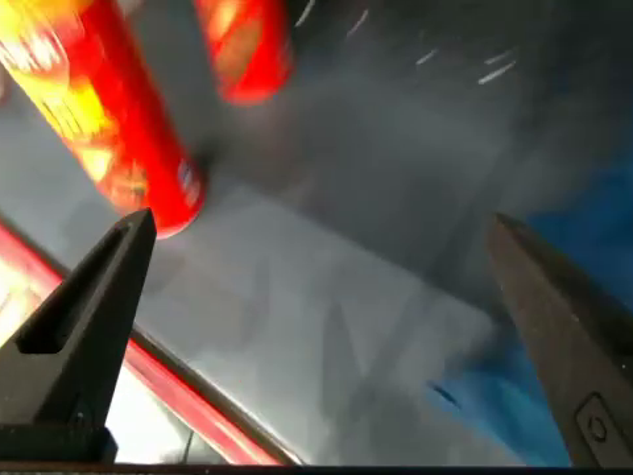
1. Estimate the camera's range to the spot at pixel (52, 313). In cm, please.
8.0 cm
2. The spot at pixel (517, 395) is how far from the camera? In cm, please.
23.2 cm
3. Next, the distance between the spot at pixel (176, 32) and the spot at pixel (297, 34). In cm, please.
12.4 cm
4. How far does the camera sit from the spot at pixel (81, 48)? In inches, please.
7.9 in
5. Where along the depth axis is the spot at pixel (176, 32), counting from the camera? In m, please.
0.422 m
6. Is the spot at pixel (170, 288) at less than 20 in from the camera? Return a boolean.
true
